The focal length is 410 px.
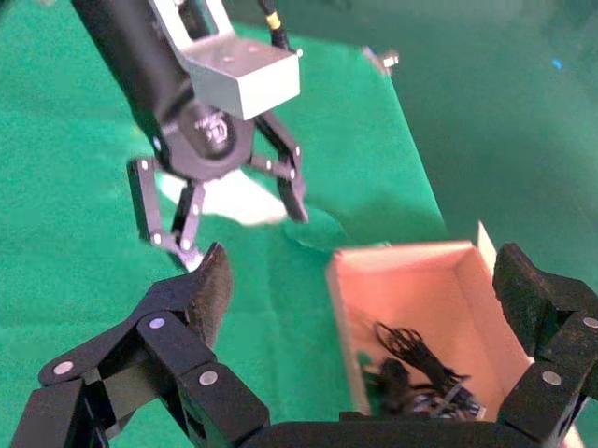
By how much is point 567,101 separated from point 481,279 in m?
2.524

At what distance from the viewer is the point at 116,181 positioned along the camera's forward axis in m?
0.480

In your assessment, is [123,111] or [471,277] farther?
[123,111]

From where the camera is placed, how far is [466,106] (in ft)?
6.711

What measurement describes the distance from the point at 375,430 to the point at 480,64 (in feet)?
8.811

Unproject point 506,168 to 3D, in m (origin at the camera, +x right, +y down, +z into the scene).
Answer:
(0.979, -0.263, 1.837)

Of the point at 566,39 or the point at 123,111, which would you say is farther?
the point at 566,39

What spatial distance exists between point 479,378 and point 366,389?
0.452ft

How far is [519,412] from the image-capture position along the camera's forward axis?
0.227 feet

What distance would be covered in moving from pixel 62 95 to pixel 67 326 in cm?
31.0

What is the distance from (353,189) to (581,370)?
487 mm

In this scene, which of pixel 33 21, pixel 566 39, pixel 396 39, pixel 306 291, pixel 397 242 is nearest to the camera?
pixel 306 291

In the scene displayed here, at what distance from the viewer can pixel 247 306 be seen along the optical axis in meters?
0.426

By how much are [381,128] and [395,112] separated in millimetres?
59

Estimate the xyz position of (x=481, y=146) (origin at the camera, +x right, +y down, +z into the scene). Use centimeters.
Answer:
(87.5, -37.4, 188.0)

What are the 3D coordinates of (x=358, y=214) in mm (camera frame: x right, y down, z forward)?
(79, -13, 535)

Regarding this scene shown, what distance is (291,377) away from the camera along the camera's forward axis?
0.393 m

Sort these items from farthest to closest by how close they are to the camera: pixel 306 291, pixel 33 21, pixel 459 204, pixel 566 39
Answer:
pixel 566 39 > pixel 459 204 > pixel 33 21 > pixel 306 291

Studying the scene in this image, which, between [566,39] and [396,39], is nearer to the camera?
[396,39]

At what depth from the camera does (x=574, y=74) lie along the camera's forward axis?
102.86 inches

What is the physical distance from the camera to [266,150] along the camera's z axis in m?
0.563

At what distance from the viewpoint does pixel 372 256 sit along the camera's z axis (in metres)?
0.447

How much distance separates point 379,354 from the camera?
1.394 feet
